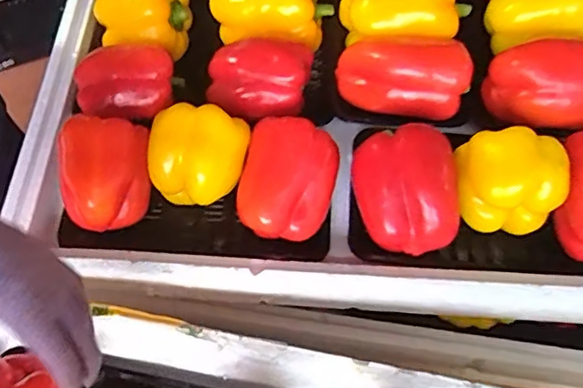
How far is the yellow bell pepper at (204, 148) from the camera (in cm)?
52.6
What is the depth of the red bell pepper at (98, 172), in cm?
53.1
